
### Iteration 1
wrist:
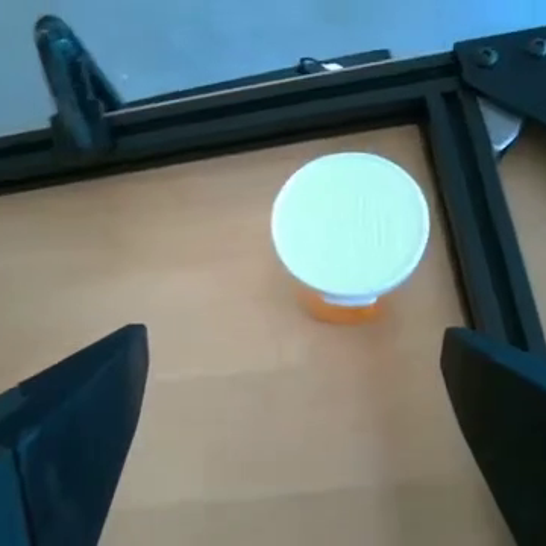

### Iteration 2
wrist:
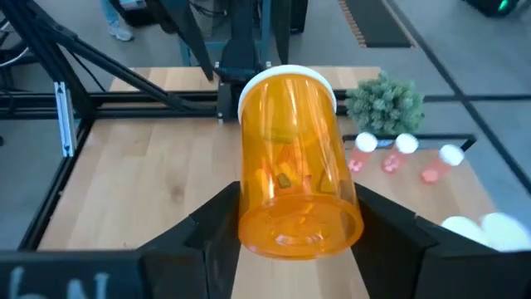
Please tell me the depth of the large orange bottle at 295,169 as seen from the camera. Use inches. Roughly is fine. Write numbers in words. Three inches
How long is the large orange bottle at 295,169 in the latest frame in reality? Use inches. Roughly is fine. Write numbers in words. Three inches
